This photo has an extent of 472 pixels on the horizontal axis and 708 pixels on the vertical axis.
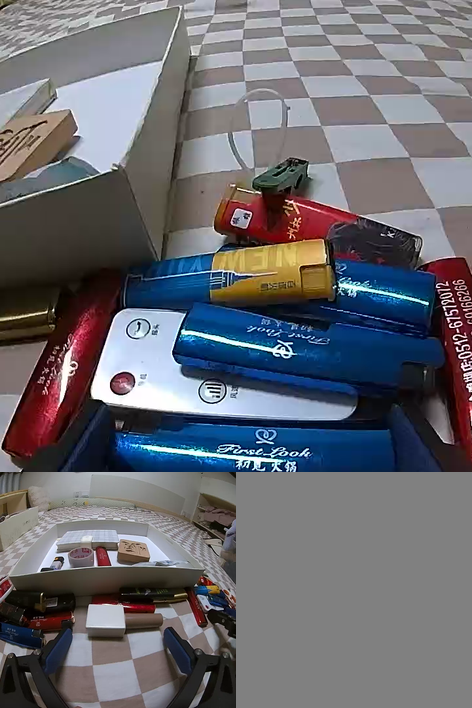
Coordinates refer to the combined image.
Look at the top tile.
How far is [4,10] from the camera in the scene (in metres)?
0.889

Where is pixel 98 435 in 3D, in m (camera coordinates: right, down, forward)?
(-0.037, 0.052, 0.093)

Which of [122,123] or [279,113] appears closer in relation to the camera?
[279,113]

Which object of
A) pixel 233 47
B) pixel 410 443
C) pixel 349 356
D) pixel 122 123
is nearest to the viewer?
pixel 410 443

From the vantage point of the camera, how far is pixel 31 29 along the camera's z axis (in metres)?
0.622

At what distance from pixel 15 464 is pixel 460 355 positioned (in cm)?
14.8

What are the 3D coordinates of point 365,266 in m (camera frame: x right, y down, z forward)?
(0.043, 0.009, 0.128)

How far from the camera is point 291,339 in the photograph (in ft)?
0.373

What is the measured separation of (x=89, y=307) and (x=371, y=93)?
220mm

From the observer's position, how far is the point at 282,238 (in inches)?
5.89

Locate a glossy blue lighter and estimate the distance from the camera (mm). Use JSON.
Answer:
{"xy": [253, 457], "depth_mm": 92}

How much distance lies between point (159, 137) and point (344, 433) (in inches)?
5.68

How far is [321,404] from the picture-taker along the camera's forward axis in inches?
4.18

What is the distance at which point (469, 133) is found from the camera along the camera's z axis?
20.8 centimetres

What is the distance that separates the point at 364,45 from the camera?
0.326 meters

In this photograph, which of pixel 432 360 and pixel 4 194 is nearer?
pixel 432 360

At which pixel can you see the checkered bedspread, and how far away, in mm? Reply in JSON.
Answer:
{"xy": [378, 64], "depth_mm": 291}

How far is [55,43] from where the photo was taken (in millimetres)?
328

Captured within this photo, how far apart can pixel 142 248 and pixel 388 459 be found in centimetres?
11.3
